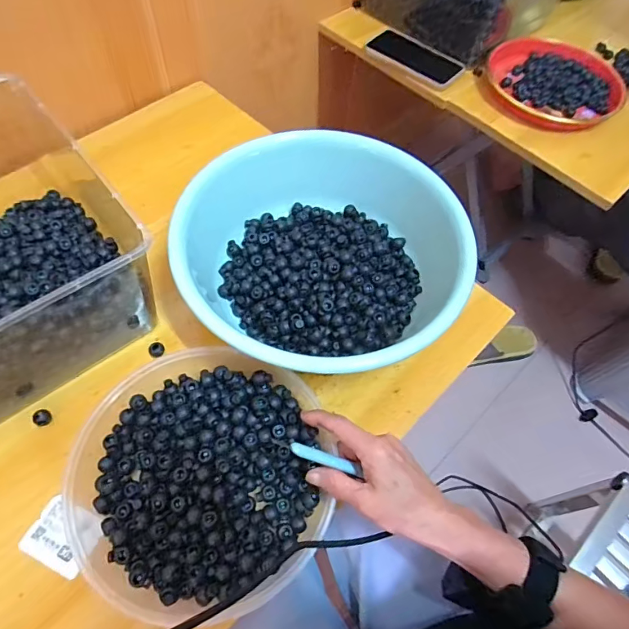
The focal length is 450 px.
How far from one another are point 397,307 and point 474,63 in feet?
1.696

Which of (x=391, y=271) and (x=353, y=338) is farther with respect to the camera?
(x=391, y=271)

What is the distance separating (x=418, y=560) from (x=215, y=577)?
0.191 meters

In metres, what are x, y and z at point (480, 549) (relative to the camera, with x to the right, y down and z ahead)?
(0.123, 0.175, 0.330)

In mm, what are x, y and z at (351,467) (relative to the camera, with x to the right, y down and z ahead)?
(32, 132, 384)

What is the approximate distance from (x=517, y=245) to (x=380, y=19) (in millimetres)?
781

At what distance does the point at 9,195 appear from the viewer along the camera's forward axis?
0.584 meters

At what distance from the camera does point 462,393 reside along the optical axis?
1.005 metres

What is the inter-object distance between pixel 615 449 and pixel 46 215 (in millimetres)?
1166

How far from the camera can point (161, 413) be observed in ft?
1.398

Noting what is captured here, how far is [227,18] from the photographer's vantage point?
0.691 metres

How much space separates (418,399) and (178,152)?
487 millimetres

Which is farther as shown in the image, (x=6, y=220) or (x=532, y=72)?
(x=532, y=72)

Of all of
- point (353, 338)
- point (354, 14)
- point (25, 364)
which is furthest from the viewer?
point (354, 14)

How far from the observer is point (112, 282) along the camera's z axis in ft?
1.480

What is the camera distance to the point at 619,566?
1.915 feet

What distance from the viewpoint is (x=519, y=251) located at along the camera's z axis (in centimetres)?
134.9

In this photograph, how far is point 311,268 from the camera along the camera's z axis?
50.4 centimetres

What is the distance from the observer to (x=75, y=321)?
0.412m

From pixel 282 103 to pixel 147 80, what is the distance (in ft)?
0.976

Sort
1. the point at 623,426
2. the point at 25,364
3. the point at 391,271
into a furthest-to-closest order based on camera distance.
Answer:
the point at 623,426 > the point at 391,271 > the point at 25,364

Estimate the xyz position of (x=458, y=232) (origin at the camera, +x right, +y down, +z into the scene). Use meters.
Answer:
(0.152, -0.086, 0.476)

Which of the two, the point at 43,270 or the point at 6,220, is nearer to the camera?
the point at 43,270
